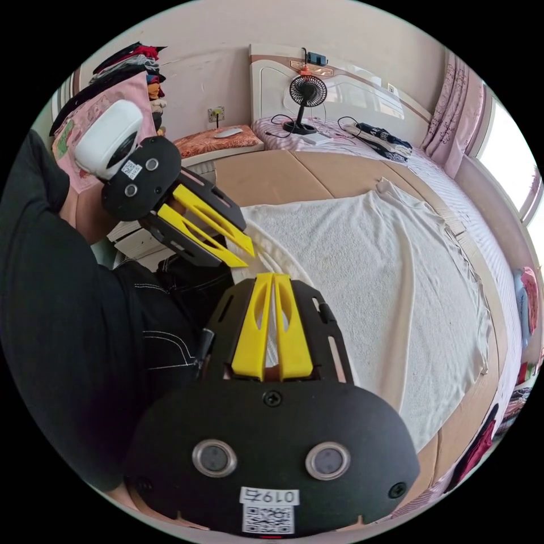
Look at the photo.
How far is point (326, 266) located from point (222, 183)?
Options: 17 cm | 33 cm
33 cm
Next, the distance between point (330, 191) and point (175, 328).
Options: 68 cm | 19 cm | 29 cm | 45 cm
45 cm
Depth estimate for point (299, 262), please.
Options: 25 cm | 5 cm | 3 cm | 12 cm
25 cm
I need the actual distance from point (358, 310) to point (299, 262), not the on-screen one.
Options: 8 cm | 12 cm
12 cm
